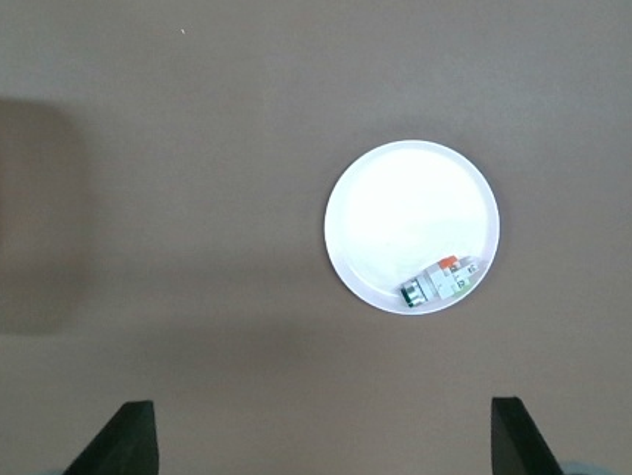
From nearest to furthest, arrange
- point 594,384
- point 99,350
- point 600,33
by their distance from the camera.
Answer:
point 600,33 → point 594,384 → point 99,350

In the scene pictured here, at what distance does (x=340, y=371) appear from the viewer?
636 millimetres

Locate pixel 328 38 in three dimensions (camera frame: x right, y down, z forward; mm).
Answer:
(13, -211, 594)

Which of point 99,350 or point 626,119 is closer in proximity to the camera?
point 626,119

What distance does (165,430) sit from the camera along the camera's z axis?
66.0 centimetres

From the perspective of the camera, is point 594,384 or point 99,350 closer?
point 594,384

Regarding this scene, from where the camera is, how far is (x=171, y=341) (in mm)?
648

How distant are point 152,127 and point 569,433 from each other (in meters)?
0.569

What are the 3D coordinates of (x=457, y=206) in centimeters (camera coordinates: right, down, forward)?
(15.3, -3.3, 60.1)

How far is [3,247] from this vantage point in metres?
0.651

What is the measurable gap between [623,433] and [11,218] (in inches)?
28.25

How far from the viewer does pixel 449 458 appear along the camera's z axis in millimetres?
638

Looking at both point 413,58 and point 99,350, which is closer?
point 413,58

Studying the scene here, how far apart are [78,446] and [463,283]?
0.465 metres

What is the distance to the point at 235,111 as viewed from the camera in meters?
0.612

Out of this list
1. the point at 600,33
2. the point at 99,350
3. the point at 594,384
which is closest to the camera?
the point at 600,33

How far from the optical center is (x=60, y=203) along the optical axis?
2.099ft

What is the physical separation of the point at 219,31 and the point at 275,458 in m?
0.471

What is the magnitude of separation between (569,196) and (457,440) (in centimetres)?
29.6

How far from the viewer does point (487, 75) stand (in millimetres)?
584

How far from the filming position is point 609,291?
60.1 cm

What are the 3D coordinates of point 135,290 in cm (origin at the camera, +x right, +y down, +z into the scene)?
(-19.6, 5.7, 64.4)

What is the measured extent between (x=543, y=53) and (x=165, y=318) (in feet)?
1.639
